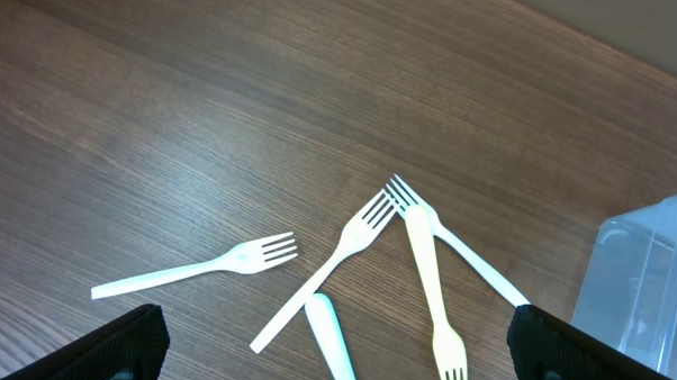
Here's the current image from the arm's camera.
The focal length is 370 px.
1. which one is more distant pixel (434,99) or pixel (655,243)
Pixel (434,99) is further away.
2. What is the distance between the camera and pixel (447,75)?
Estimated at 38.4 centimetres.
3. Judge whether pixel (554,90) lies more than 20 centimetres away from the camera. Return a boolean.
true
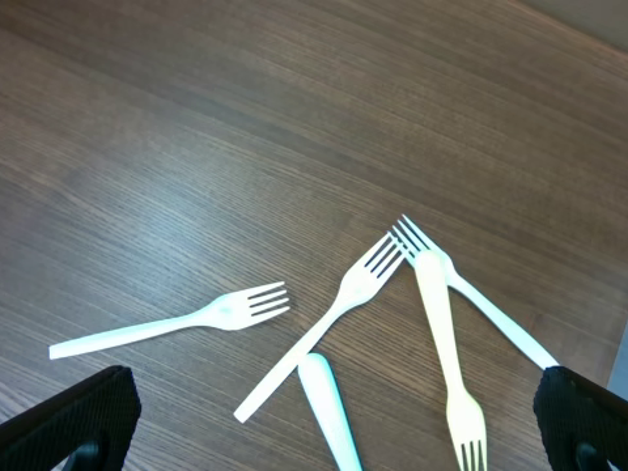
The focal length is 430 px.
4. What is the distance between the camera and pixel (219,43)?
Estimated at 38.2 centimetres.
5. Judge whether pixel (317,241) lies more than 20 centimetres away from the camera. Return a boolean.
true
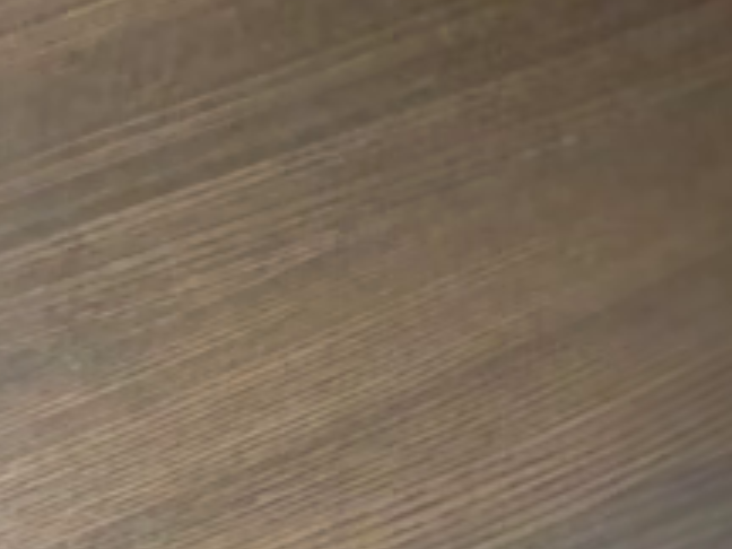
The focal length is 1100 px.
6. What is the distance between the camera and pixel (269,320)?
Estimated at 33.2 centimetres.
7. Judge whether pixel (537,32) lies more than 66 centimetres away from the camera. Return a boolean.
false
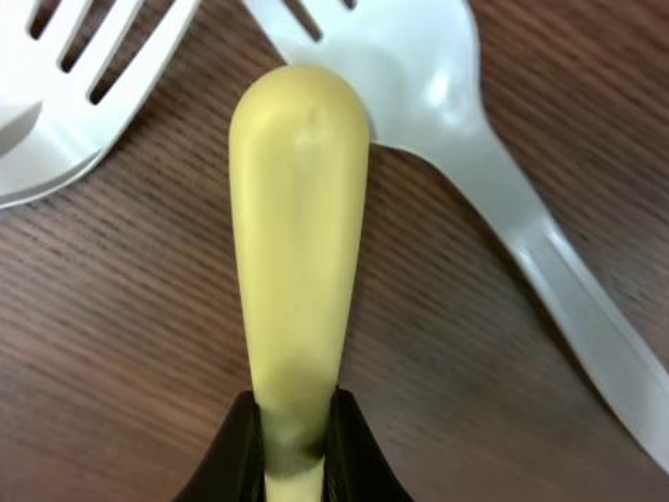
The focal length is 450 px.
8. What is the distance between the camera and pixel (428,205)?
Estimated at 8.9 centimetres.
9. Judge whether pixel (598,303) lies more than 20 centimetres away from the camera. Return a boolean.
false
